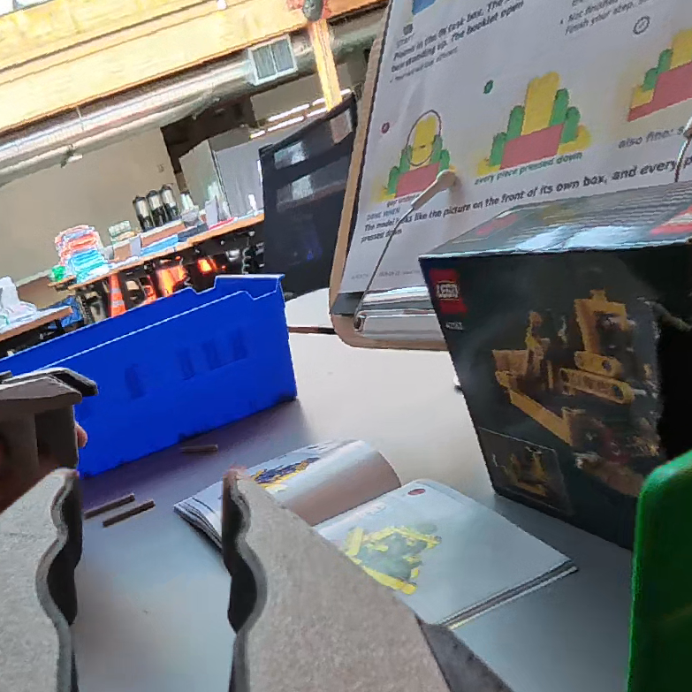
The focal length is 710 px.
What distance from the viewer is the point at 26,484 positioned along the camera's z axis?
37.7cm

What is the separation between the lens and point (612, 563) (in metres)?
0.294

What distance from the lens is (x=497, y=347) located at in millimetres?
322

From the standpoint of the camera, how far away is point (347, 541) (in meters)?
0.328

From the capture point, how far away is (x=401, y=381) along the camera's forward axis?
611 millimetres
